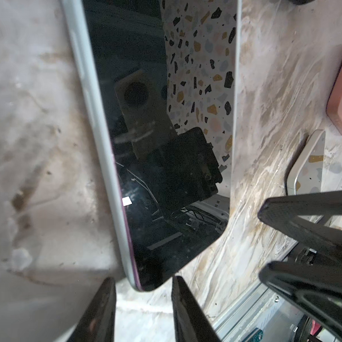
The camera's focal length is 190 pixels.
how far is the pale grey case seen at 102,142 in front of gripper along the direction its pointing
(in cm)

0.6 cm

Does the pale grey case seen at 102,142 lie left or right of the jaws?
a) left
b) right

a

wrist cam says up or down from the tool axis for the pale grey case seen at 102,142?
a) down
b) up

b

